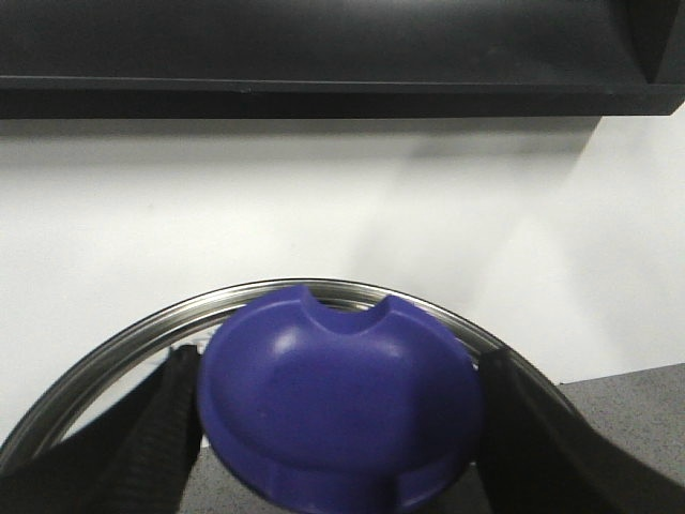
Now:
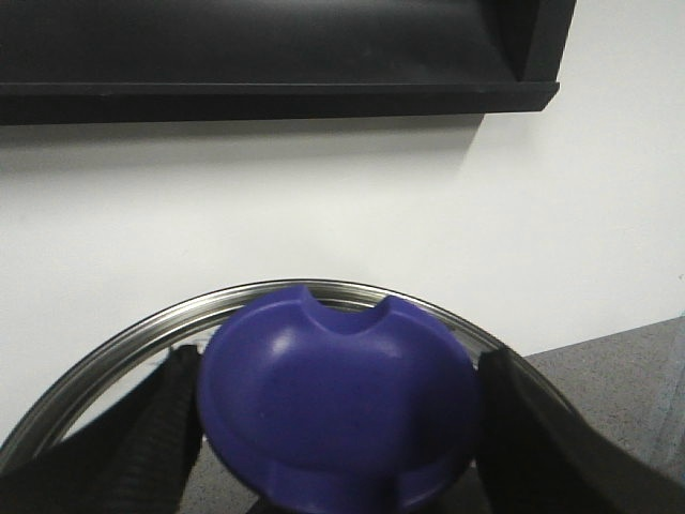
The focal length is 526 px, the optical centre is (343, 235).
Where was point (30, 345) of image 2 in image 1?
hidden
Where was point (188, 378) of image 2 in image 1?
on the gripper
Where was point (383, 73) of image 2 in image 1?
[507, 72]
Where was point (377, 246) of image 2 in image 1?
[477, 250]
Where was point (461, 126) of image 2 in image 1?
[575, 129]
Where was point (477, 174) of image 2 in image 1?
[589, 179]
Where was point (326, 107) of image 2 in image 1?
[448, 107]
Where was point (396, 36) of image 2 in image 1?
[522, 35]
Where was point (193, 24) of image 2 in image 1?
[324, 23]
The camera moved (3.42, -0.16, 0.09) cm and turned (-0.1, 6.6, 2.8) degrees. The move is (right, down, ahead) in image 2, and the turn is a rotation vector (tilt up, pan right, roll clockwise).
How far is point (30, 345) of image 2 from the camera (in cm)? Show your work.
Match in image 1: hidden, so can't triangulate
Depth ≈ 38.1 cm
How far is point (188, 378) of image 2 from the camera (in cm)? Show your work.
Match in image 1: it moves with the camera, so can't triangulate
Depth ≈ 11.0 cm
